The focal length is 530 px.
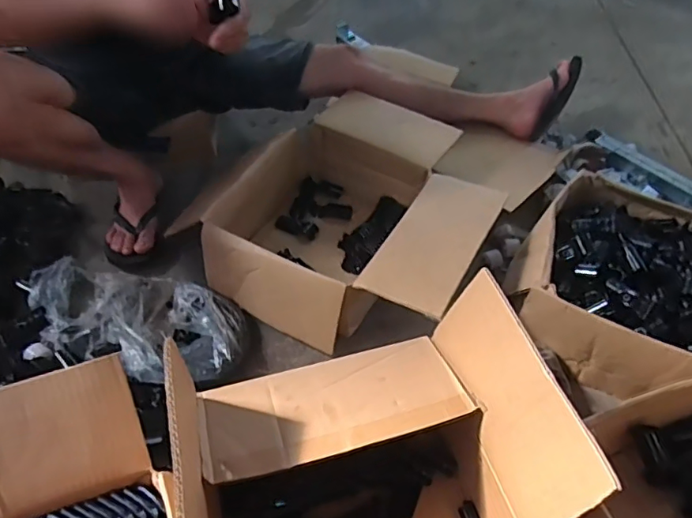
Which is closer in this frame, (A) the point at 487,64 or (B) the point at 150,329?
(B) the point at 150,329

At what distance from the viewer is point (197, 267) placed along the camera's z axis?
910 millimetres

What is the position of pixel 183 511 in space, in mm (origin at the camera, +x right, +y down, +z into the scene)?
(-132, 205, 430)

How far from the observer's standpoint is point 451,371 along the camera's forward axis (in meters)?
0.642

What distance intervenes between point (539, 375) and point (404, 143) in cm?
56.2

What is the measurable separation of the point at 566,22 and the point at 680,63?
0.339 metres

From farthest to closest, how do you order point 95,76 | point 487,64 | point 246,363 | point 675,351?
point 487,64 → point 95,76 → point 246,363 → point 675,351

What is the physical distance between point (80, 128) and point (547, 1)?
1.481 meters

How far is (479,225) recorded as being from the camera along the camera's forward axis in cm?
83.2

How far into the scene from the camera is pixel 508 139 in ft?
3.608

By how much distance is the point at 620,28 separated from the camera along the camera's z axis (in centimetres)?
154.2

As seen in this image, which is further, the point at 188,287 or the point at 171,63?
the point at 171,63

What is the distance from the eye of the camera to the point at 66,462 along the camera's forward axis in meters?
0.571

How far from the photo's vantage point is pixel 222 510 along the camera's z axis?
0.658 m

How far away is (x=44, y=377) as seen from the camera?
0.563 metres

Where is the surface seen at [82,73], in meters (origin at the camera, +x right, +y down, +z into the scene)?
(-0.446, -0.314, 0.894)

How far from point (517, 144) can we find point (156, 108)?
2.379ft

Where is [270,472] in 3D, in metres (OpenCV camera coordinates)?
(-0.078, 0.222, 0.550)

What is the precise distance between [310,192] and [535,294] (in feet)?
1.659

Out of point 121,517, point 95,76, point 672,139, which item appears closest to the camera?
point 121,517

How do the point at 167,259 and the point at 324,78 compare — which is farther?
the point at 324,78

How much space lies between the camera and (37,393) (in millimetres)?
561

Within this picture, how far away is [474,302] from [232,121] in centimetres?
85.0
